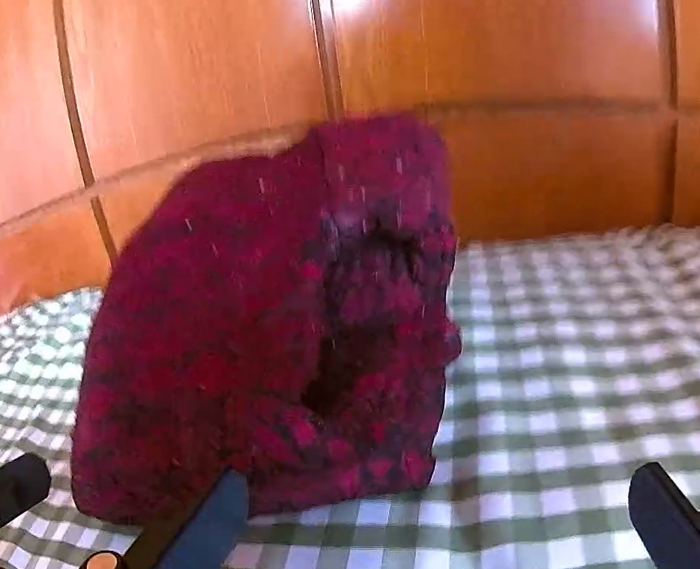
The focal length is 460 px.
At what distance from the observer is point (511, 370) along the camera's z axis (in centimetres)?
26.8

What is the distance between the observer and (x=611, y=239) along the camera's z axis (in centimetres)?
39.3

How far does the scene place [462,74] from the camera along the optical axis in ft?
1.376

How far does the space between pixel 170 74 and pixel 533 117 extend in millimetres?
385

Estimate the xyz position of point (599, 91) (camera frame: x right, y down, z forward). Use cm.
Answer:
(24.4, -20.9, 39.8)

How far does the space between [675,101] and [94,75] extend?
0.652 m

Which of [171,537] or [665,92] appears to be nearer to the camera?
[171,537]

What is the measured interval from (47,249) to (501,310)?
63.3 centimetres

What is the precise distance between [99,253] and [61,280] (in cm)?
10.7

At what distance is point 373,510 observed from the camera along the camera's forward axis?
203 mm

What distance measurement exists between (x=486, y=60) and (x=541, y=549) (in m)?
0.421

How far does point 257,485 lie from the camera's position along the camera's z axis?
197mm

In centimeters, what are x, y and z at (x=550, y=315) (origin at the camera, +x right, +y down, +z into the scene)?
(14.2, 2.1, 30.7)

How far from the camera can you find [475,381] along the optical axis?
267 millimetres

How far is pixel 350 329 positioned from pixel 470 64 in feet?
1.048

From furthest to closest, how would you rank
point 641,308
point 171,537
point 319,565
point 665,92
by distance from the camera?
point 665,92, point 641,308, point 319,565, point 171,537

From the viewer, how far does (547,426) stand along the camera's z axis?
0.223 metres

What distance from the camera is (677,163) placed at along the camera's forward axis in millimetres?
415

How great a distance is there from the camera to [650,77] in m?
0.377

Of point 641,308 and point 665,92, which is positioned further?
point 665,92

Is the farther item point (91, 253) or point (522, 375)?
point (91, 253)

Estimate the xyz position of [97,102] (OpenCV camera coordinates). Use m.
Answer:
(-0.310, -0.223, 0.468)

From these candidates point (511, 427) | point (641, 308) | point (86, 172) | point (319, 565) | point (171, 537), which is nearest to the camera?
point (171, 537)
